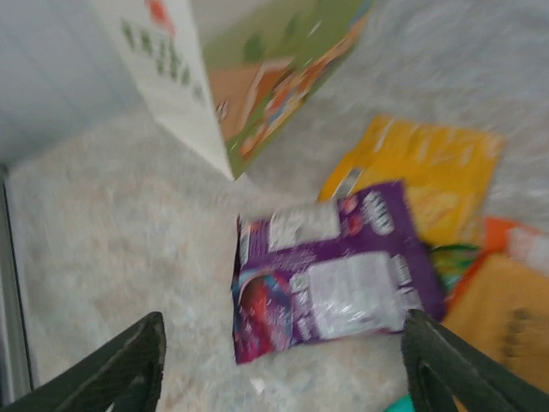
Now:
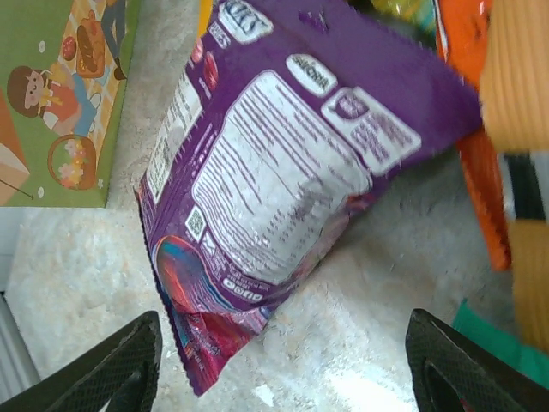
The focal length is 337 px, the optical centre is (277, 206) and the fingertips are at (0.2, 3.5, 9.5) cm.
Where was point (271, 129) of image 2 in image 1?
[375, 279]
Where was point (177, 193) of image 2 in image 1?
[296, 259]
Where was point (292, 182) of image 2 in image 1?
[372, 307]
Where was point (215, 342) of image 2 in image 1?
[260, 342]
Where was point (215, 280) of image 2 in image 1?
[295, 316]
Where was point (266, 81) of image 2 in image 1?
[383, 257]
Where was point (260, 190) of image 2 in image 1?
[353, 298]
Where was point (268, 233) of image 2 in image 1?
[342, 317]
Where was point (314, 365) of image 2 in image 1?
[300, 385]
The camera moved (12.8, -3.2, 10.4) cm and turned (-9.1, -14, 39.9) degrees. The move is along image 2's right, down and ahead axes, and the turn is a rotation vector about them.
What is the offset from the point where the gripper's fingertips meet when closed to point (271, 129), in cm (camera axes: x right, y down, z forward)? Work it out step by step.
In image 1: (375, 279)
Lens distortion: small
With the camera's turn undone = (375, 279) rotated by (9.1, 14, -39.9) degrees = (475, 116)
Parallax in x = 475 - 271 = 204 px
Pixels from centre = 475 - 277 = 198 px
Depth = (focal length × move right - pixels from centre × move ahead) / parallax = (337 × 12.8 - 198 × 10.4) / 204 = (4313.6 - 2059.2) / 204 = 2254.4 / 204 = 11.1 cm
Right of the camera = (x - centre x) × depth / focal length = (271 - 277) × 11.1 / 337 = -0.2 cm
Down from the camera = (y - centre y) × depth / focal length = (129 - 206) × 11.1 / 337 = -2.5 cm
From the fingertips = (right, down, depth) - fingertips = (-0.2, -2.5, 11.1) - (0.2, 3.5, 9.5) = (-0.4, -6.0, 1.6) cm
Is that point where the fingertips would close? no
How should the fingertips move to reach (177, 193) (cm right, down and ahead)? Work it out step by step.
In image 1: (296, 259)
Lens distortion: small
With the camera's turn undone = (296, 259) rotated by (9.1, 14, -39.9) degrees = (388, 156)
Parallax in x = 388 - 177 = 211 px
Pixels from centre = 388 - 277 = 111 px
Depth = (focal length × move right - pixels from centre × move ahead) / parallax = (337 × 12.8 - 111 × 10.4) / 211 = (4313.6 - 1154.4) / 211 = 3159.2 / 211 = 15.0 cm
Right of the camera = (x - centre x) × depth / focal length = (177 - 277) × 15.0 / 337 = -4.5 cm
Down from the camera = (y - centre y) × depth / focal length = (193 - 206) × 15.0 / 337 = -0.6 cm
From the fingertips = (right, down, depth) - fingertips = (-4.5, -0.6, 15.0) - (0.2, 3.5, 9.5) = (-4.7, -4.1, 5.5) cm
Is that point where the fingertips would close? no
